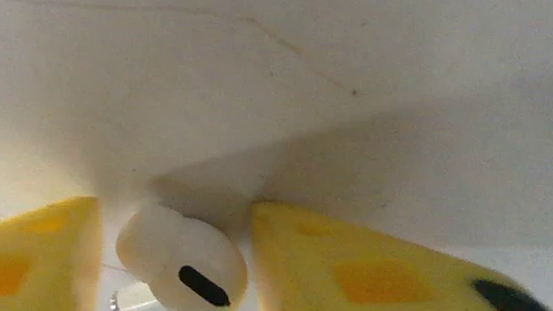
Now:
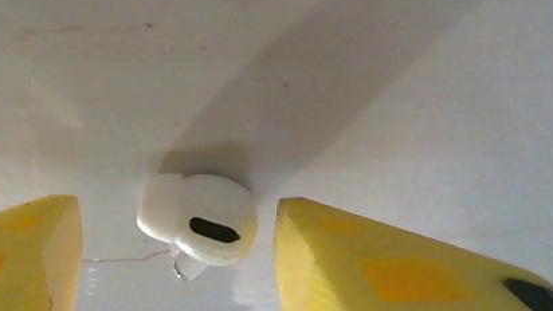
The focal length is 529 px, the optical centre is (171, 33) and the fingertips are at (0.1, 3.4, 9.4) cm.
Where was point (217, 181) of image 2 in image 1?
[214, 233]
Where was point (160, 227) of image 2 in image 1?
[147, 267]
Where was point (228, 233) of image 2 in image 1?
[220, 296]
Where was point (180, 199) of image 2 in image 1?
[176, 240]
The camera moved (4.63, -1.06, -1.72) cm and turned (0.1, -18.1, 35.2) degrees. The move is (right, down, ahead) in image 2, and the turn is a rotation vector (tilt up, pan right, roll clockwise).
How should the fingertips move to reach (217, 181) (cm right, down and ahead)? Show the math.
Same point in image 1: (214, 233)
Lens distortion: small
With the camera's turn undone = (214, 233) rotated by (-0.1, 18.1, -35.2) degrees = (508, 135)
Parallax in x = 508 − 217 = 291 px
Pixels from centre = 508 − 171 = 337 px
Depth = (focal length × move right − pixels from centre × move ahead) ÷ parallax = (529 × 4.63 − 337 × (-1.72)) ÷ 291 = (2449.27 − (-579.64)) ÷ 291 = 3028.91 ÷ 291 = 10.4 cm
Right of the camera = (x − centre x) × depth ÷ focal length = (217 − 171) × 10.4 ÷ 529 = 0.9 cm
Down from the camera = (y − centre y) × depth ÷ focal length = (181 − 33) × 10.4 ÷ 529 = 2.9 cm
From the fingertips = (right, down, depth) − fingertips = (0.9, 2.9, 10.4) − (0.1, 3.4, 9.4) = (0.8, -0.5, 1.0) cm
If I closed now, would that point be between the fingertips? maybe
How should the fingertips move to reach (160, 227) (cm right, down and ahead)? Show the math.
Same point in image 1: (147, 267)
Lens distortion: small
With the camera's turn undone = (147, 267) rotated by (-0.1, 18.1, -35.2) degrees = (462, 203)
Parallax in x = 462 − 160 = 302 px
Pixels from centre = 462 − 171 = 291 px
Depth = (focal length × move right − pixels from centre × move ahead) ÷ parallax = (529 × 4.63 − 291 × (-1.72)) ÷ 302 = (2449.27 − (-500.52)) ÷ 302 = 2949.79 ÷ 302 = 9.8 cm
Right of the camera = (x − centre x) × depth ÷ focal length = (160 − 171) × 9.8 ÷ 529 = -0.2 cm
Down from the camera = (y − centre y) × depth ÷ focal length = (227 − 33) × 9.8 ÷ 529 = 3.6 cm
From the fingertips = (right, down, depth) − fingertips = (-0.2, 3.6, 9.8) − (0.1, 3.4, 9.4) = (-0.3, 0.2, 0.4) cm
If I closed now, would that point be between the fingertips? yes
